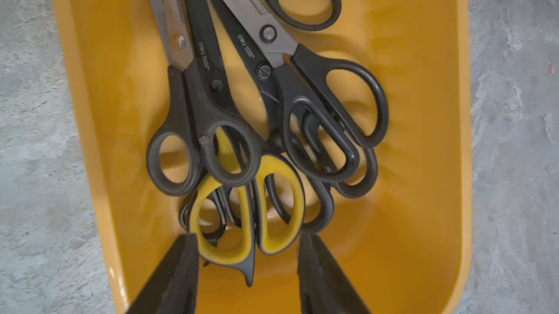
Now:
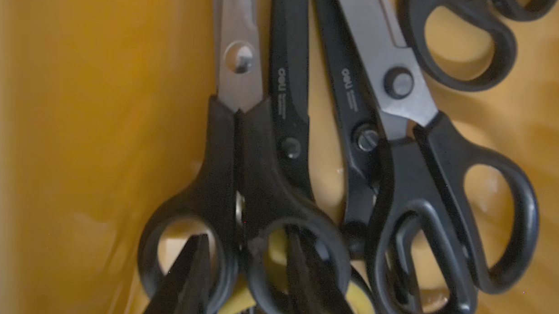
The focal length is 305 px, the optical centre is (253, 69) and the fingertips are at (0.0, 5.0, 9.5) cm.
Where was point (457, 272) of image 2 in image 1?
[339, 137]
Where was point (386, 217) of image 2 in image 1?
[283, 114]
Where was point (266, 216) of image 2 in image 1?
[207, 122]
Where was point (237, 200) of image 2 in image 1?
[190, 118]
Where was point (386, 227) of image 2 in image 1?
[284, 119]
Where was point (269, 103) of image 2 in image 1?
[197, 61]
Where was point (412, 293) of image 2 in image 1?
[328, 165]
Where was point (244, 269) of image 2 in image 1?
[202, 157]
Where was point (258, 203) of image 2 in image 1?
[201, 116]
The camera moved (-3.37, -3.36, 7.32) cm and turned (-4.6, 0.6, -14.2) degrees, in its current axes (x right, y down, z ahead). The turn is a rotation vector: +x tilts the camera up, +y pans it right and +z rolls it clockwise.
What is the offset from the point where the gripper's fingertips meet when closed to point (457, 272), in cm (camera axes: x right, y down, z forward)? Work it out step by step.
Match in image 1: (339, 137)
Lens distortion: small
Without the rotation = (339, 137) rotated by (4.6, -0.6, 14.2) degrees = (318, 130)
Parallax in y = 130 - 272 = -142 px
Pixels from centre = 130 - 69 = 61 px
Depth = (focal length * move down - pixels from centre * move ahead) / parallax = (305 * (-3.36) - 61 * 7.32) / (-142) = (-1024.8 - 446.52) / (-142) = -1471.32 / (-142) = 10.4 cm
Right of the camera ≈ 7.0 cm
Down from the camera ≈ 6.5 cm
Offset = (right, down, depth) - fingertips = (7.0, 6.5, 10.4) - (0.0, 5.0, 9.5) = (7.0, 1.5, 0.9) cm
If I closed now, would that point be between the fingertips? no
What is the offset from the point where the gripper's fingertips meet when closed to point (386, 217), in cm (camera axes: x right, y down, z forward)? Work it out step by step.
Match in image 1: (283, 114)
Lens distortion: small
Without the rotation = (283, 114) rotated by (4.6, -0.6, 14.2) degrees = (271, 95)
Parallax in y = 95 - 217 = -122 px
Pixels from centre = 95 - 69 = 26 px
Depth = (focal length * move down - pixels from centre * move ahead) / parallax = (305 * (-3.36) - 26 * 7.32) / (-122) = (-1024.8 - 190.32) / (-122) = -1215.12 / (-122) = 10.0 cm
Right of the camera ≈ 4.3 cm
Down from the camera ≈ 4.5 cm
Offset = (right, down, depth) - fingertips = (4.3, 4.5, 10.0) - (0.0, 5.0, 9.5) = (4.3, -0.5, 0.5) cm
If I closed now, would that point be between the fingertips? maybe
